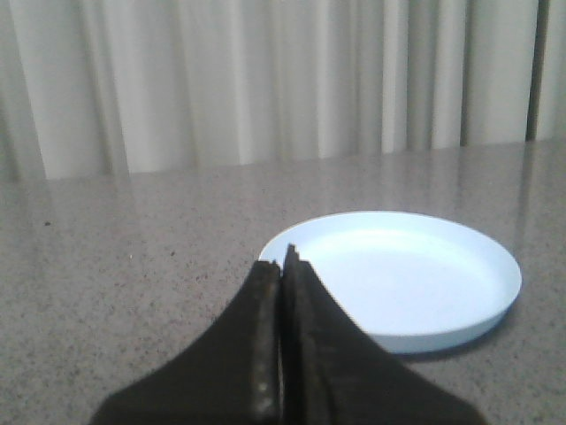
Looking through the camera, the point at <32, 99> is about 65.4 centimeters away.
Looking through the camera, the point at <10, 328> is about 30.2 centimeters away.
The point at <546, 214> lies at roughly 42.9 centimeters from the camera.
